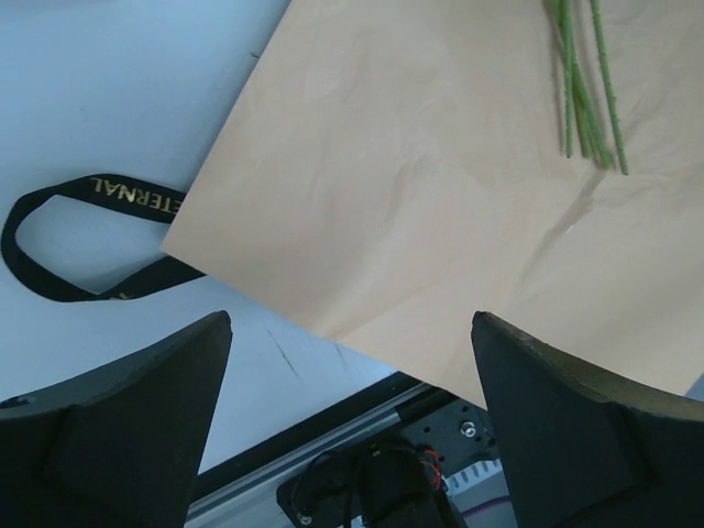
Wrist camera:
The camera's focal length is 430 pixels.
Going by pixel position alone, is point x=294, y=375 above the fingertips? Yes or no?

no

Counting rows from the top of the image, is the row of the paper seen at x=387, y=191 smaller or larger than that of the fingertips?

smaller

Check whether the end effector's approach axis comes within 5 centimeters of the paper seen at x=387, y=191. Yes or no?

no

